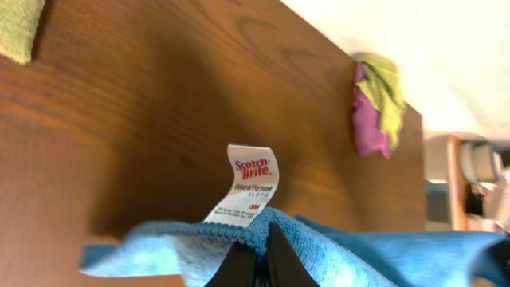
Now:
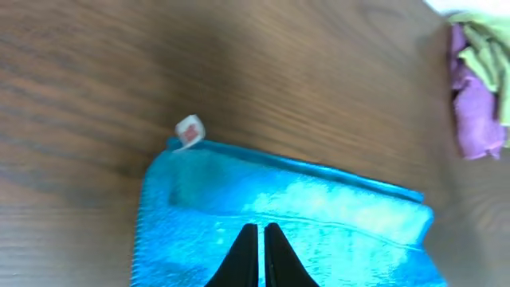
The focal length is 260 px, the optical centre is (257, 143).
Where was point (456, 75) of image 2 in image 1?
[355, 96]
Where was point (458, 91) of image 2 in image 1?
[356, 107]
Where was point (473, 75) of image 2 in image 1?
[365, 98]
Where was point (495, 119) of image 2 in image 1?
[377, 128]
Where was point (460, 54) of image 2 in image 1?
[357, 83]
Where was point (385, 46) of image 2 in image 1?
[300, 76]
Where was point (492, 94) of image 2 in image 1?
[376, 111]
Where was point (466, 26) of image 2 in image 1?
[365, 65]
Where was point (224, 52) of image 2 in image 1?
[191, 77]
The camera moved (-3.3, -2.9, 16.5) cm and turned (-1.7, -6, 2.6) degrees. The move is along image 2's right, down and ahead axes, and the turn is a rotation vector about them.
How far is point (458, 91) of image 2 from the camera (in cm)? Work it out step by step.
Same point in image 1: (356, 107)
Lens distortion: small
Without the rotation = (356, 107) rotated by (1.7, 6, -2.6) degrees = (387, 92)
Shift in x = 387 - 458 = -71 px
Pixels from centre = 387 - 257 = 130 px
Depth = (focal length × move right - pixels from centre × move ahead) / shift = (260 × (-3.3) - 130 × 16.5) / (-71) = (-858 - 2145) / (-71) = -3003 / (-71) = 42.3 cm
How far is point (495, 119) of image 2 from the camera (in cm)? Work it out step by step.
Same point in image 1: (377, 128)
Lens distortion: small
Without the rotation = (377, 128) rotated by (1.7, 6, -2.6) degrees = (411, 113)
Shift in x = 411 - 495 = -84 px
Pixels from centre = 411 - 257 = 154 px
Depth = (focal length × move right - pixels from centre × move ahead) / shift = (260 × (-3.3) - 154 × 16.5) / (-84) = (-858 - 2541) / (-84) = -3399 / (-84) = 40.5 cm
